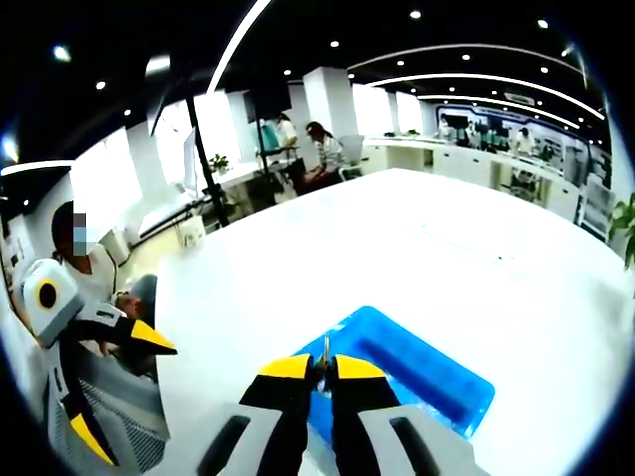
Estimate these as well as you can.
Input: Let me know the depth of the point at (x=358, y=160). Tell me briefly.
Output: 195.4 centimetres.
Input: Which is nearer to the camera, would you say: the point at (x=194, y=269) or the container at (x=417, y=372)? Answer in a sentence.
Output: The container at (x=417, y=372) is in front.
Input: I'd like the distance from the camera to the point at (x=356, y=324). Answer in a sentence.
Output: That's 21.1 centimetres.
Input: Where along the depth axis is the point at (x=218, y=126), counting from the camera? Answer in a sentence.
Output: It's roughly 309.7 centimetres from the lens.
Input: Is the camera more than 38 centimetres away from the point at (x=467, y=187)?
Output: yep
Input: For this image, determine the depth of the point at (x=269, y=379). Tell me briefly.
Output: Roughly 7.3 centimetres from the viewpoint.
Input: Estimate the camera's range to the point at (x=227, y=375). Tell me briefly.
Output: 21.2 centimetres from the camera.
